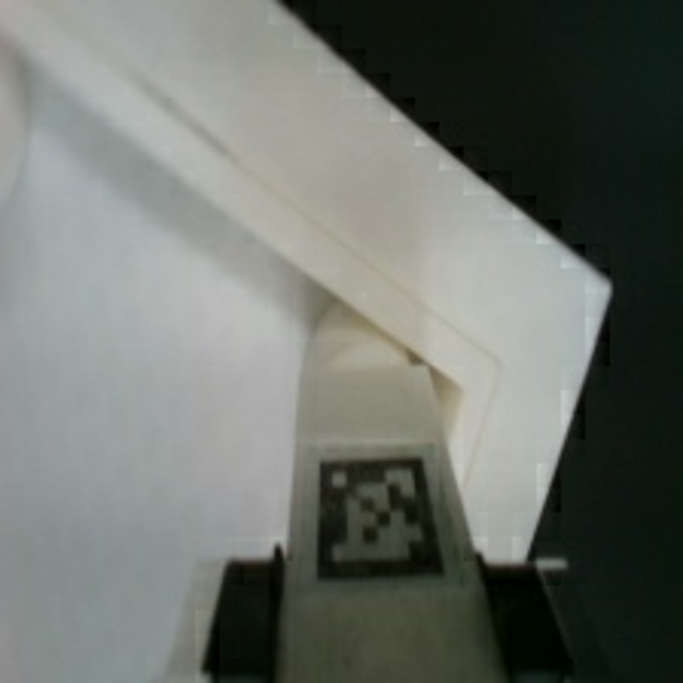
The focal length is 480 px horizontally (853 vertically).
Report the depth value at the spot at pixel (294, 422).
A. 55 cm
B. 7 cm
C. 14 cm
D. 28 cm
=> C
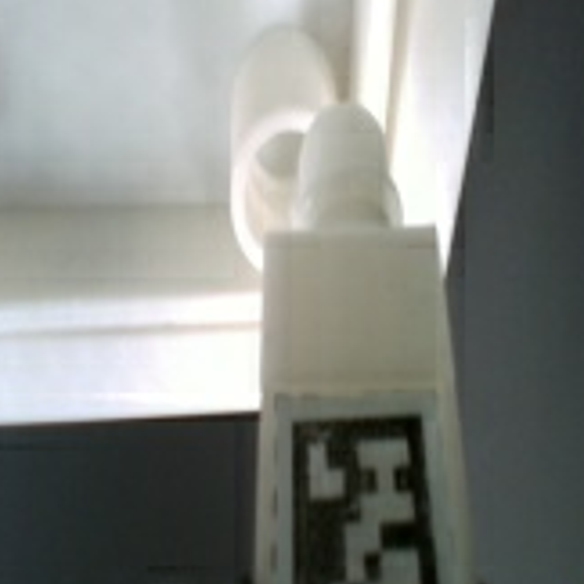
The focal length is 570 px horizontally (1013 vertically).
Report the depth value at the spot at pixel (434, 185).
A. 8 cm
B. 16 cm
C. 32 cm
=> B
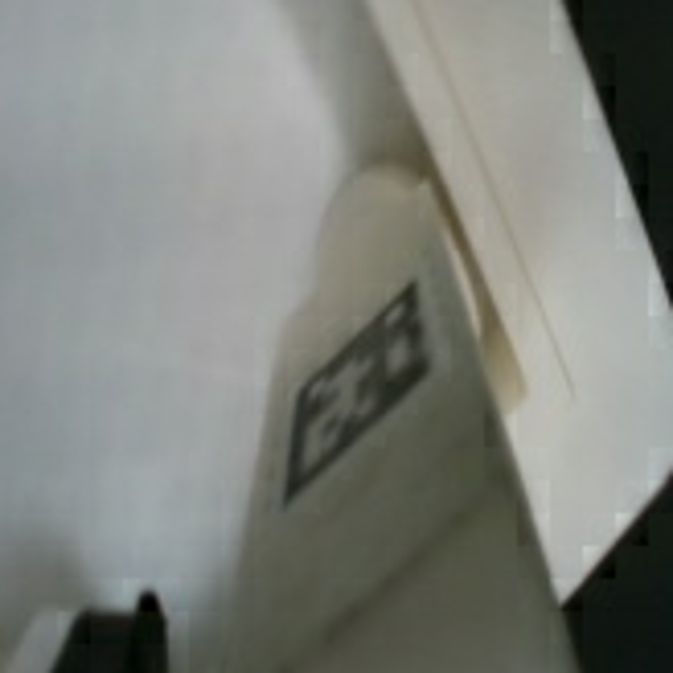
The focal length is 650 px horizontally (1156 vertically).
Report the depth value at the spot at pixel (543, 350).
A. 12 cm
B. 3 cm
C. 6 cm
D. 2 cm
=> A
